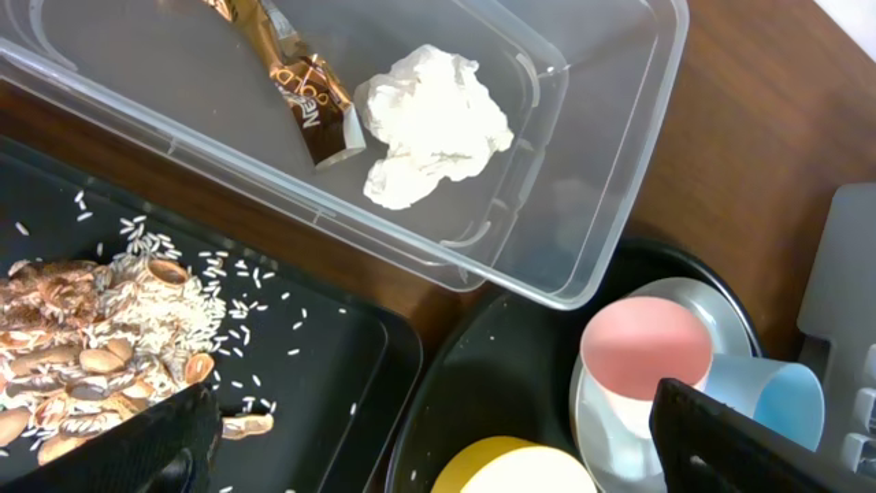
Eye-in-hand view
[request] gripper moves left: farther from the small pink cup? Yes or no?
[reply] Yes.
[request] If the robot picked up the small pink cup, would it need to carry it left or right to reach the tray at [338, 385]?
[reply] Left.
